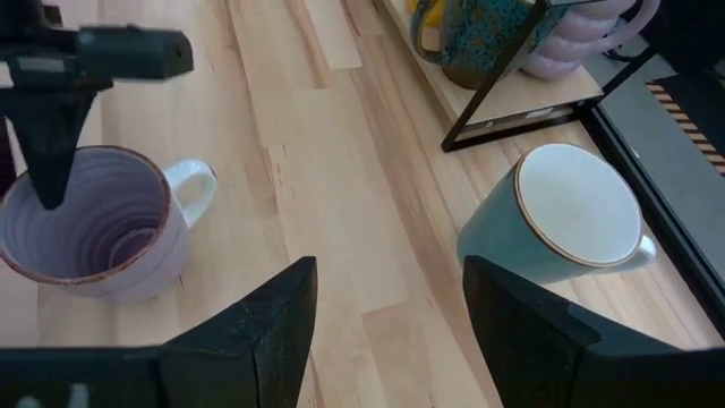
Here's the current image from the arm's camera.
Prompt: The low wooden shelf board at pixel (522, 96) is the goal: which vertical direction on screen gets the ribbed lilac ceramic mug at pixel (102, 247) there? Answer in JSON.
Response: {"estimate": "up"}

Prompt: If we want the gripper farther from the low wooden shelf board at pixel (522, 96), do we nudge it right or left? Answer in JSON.
Response: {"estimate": "left"}

Prompt: So in this frame, is the gripper off to the left or the right of the ribbed lilac ceramic mug at pixel (102, 247)? Answer in JSON.
Response: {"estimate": "right"}

